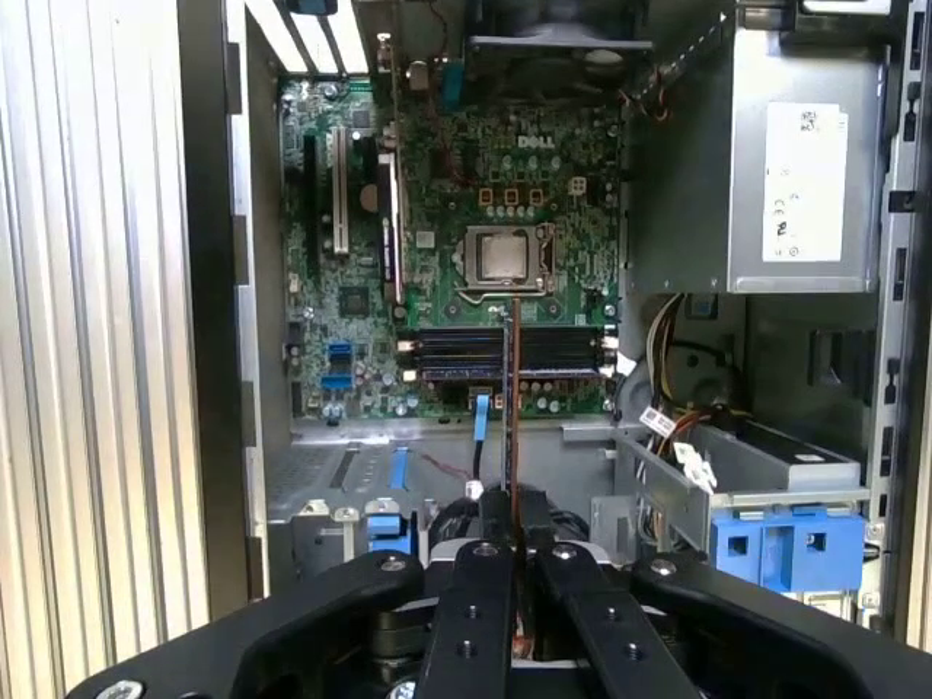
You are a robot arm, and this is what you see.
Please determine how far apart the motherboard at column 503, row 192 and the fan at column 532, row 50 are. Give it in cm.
14.0 centimeters
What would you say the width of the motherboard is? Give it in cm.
24.3 centimeters
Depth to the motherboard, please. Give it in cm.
42.0 centimeters
